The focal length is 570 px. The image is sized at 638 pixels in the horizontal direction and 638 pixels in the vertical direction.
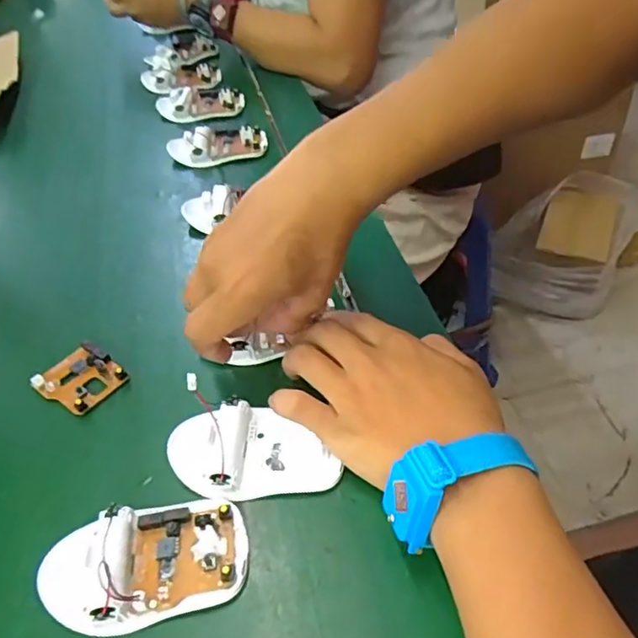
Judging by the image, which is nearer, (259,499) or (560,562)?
(560,562)

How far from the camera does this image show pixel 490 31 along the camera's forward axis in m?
0.313

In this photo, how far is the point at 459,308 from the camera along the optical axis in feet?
4.162

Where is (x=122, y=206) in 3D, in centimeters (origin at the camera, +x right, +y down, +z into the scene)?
(-18.7, -10.8, 54.2)

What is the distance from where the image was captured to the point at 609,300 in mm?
1468

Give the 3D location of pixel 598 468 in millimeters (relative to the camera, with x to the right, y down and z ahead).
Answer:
(553, 295, 1126)

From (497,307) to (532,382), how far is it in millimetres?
245

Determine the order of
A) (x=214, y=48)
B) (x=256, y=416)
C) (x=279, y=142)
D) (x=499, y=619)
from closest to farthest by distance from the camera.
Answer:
1. (x=499, y=619)
2. (x=256, y=416)
3. (x=279, y=142)
4. (x=214, y=48)

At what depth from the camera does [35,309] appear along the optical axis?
0.473m

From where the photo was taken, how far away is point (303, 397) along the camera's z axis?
306 mm

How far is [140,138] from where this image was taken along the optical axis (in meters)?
0.634

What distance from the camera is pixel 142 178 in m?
0.567

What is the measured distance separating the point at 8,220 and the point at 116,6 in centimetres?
35.8

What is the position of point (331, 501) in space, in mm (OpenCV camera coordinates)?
(7, 97, 303)

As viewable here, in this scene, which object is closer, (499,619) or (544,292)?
(499,619)

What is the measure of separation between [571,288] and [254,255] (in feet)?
4.033

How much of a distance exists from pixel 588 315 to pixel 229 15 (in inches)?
44.00

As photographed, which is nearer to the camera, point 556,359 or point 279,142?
point 279,142

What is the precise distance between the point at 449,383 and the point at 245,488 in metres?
0.123

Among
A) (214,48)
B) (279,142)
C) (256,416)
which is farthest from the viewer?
(214,48)

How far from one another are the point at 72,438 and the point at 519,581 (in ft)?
0.944

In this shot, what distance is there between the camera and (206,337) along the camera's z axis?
1.017ft

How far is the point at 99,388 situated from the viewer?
1.222ft
